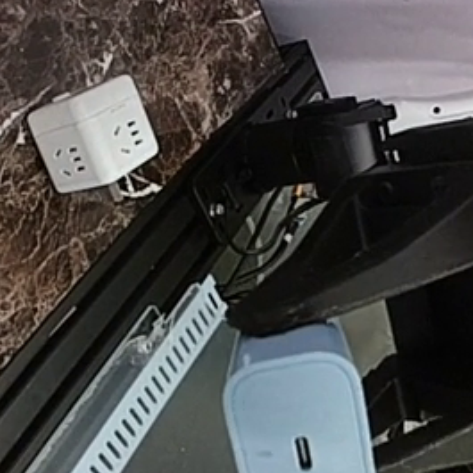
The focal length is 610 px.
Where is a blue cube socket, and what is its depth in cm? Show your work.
Position in the image: (291, 397)
Edges: (233, 444), (367, 422)
Span in the image = √((367 − 233)² + (444 − 422)²) = 136 px
True span ≈ 2.7 cm
Distance = focal length × true span / span in the image = 610 × 2.7 / 136 = 12.1 cm
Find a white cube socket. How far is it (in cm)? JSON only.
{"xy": [93, 138], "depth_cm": 35.1}
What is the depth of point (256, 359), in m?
0.120
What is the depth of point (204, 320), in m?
0.520
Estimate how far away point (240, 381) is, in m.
0.118
